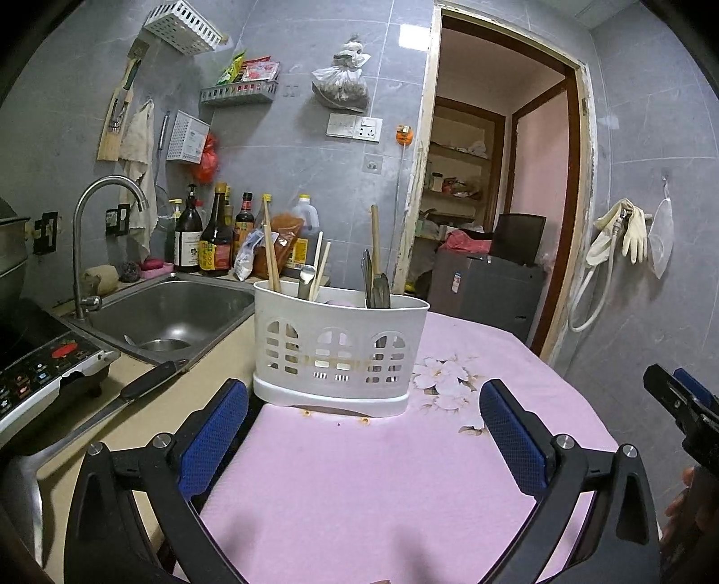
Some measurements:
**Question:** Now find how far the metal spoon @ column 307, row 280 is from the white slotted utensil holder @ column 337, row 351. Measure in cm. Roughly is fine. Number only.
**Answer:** 10

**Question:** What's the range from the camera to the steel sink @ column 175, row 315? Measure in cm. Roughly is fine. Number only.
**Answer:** 63

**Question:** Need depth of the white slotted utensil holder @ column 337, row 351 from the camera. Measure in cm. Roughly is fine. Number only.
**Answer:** 27

